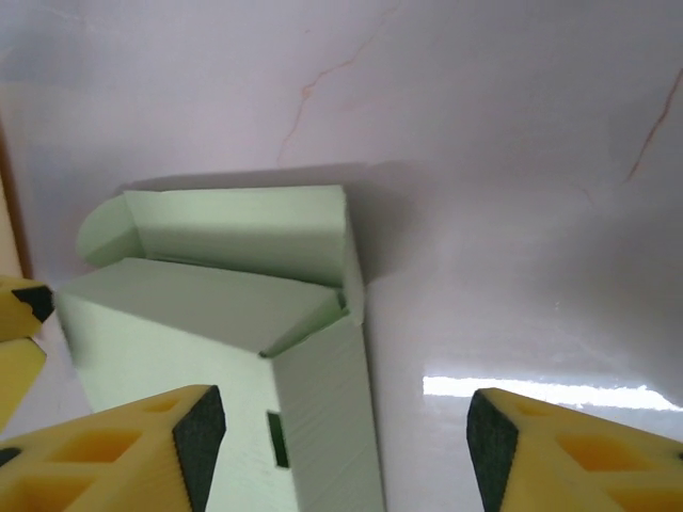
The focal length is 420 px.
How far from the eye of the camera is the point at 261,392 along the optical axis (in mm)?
119

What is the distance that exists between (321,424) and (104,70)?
0.213 meters

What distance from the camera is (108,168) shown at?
240mm

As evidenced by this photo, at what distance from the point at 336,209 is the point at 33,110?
0.853ft

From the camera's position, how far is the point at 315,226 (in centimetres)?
15.7

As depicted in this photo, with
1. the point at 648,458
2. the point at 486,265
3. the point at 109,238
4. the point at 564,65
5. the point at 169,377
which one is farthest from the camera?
the point at 109,238

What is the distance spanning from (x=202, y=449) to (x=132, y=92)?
0.191 metres

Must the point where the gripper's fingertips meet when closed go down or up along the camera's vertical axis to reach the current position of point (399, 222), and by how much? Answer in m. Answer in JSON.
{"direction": "up", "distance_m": 0.045}

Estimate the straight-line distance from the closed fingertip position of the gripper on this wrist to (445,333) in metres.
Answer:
0.053

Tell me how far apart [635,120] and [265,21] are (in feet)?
0.403

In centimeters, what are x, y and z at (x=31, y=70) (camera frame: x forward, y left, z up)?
(27.3, 20.2, 12.2)

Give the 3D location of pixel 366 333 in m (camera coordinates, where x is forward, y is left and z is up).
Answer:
(0.154, -0.010, -0.028)

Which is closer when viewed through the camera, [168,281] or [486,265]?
[486,265]

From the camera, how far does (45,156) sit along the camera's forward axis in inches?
11.34

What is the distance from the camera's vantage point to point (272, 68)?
6.06 inches

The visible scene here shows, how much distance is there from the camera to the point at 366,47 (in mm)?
130

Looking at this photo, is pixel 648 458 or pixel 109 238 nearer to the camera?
pixel 648 458

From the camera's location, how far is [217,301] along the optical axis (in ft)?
0.497

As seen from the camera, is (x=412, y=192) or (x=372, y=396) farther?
(x=372, y=396)

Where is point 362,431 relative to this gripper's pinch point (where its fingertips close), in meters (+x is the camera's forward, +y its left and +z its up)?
(0.057, -0.007, -0.030)

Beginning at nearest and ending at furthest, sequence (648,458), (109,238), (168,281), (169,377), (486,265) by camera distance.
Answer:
1. (648,458)
2. (486,265)
3. (169,377)
4. (168,281)
5. (109,238)

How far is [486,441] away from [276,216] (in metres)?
0.113

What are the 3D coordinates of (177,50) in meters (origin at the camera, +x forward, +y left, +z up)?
(0.183, 0.071, 0.090)

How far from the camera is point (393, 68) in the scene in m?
0.127

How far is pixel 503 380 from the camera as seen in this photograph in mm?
127

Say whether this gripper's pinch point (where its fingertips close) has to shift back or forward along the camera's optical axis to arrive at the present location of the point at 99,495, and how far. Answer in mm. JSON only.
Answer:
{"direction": "back", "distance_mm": 41}

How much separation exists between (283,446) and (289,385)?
0.063 ft
